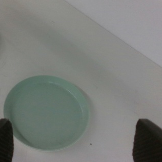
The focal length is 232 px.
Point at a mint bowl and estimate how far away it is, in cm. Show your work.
Location: (46, 112)
Edges: (4, 102), (87, 123)
Apparent span = √((87 − 4)² + (123 − 102)²) = 86 px
True span ≈ 18.7 cm
Depth = focal length × true span ÷ apparent span = 232 × 18.7 ÷ 86 = 50.4 cm
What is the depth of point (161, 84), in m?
0.629
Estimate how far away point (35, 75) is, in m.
0.580
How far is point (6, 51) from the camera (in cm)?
61.8
